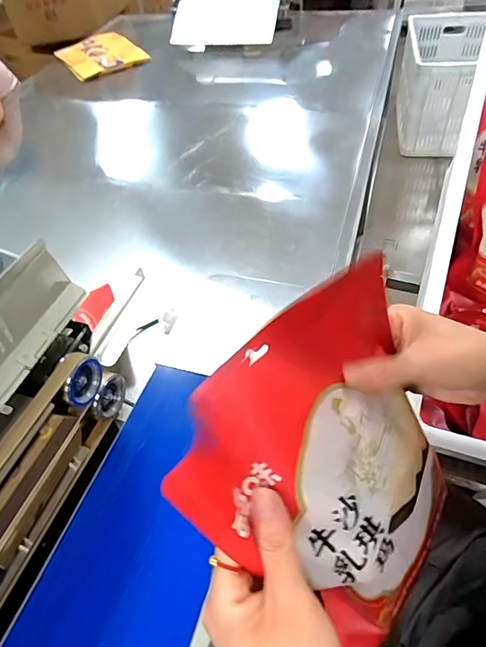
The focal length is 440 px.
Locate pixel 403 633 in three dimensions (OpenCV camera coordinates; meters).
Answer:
(0.165, 0.318, 0.452)

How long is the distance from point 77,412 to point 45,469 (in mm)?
54

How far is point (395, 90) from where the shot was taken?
2146mm

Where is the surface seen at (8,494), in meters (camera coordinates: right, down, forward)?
(-0.185, 0.135, 0.348)

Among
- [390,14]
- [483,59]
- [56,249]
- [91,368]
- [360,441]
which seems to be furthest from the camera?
[390,14]

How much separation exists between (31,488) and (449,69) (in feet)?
6.764

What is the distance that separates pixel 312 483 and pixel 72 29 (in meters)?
2.288

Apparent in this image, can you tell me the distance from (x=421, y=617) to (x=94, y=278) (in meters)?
0.763

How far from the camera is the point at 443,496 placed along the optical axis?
0.353 meters

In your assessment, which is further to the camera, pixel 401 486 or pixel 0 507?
pixel 0 507

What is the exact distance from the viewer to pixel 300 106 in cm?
171.2

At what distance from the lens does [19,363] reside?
0.337 metres

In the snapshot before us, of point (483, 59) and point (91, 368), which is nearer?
point (91, 368)

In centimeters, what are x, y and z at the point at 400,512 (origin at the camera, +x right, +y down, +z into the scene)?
(10.6, 12.8, 29.7)

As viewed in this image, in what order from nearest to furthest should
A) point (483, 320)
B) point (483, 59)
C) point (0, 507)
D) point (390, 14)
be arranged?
point (0, 507)
point (483, 320)
point (483, 59)
point (390, 14)

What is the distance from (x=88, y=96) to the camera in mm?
1463

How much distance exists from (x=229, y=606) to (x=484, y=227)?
1.860 ft

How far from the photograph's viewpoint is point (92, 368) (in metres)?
0.411

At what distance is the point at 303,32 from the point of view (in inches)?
65.49

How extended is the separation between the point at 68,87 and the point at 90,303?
1.062m

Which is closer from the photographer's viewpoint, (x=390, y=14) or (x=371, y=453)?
(x=371, y=453)

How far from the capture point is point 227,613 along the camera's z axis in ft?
0.763

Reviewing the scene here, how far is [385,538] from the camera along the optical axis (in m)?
0.286
